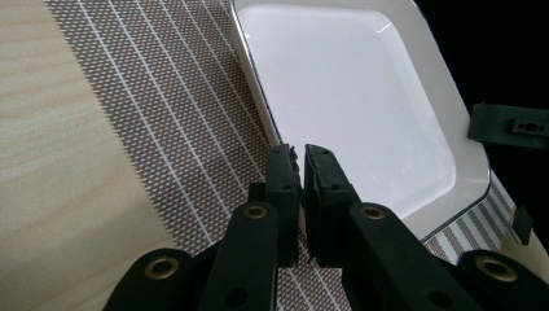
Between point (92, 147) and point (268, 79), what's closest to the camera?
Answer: Point (92, 147)
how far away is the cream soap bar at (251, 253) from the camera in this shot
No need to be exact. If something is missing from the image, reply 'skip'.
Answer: skip
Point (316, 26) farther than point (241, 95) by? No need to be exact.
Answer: About 3 cm
